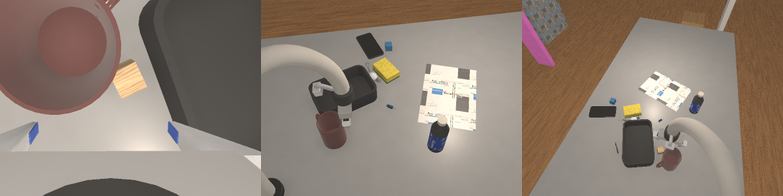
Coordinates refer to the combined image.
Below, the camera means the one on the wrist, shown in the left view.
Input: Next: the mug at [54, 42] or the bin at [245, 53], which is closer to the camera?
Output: the mug
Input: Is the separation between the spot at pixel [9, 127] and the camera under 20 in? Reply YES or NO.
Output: YES
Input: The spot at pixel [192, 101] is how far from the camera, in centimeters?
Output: 26.1 cm
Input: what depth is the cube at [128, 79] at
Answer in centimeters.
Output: 21.3 cm
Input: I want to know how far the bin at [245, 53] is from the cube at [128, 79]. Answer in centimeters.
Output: 14.2 cm
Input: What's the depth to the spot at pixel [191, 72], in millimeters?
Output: 250 mm
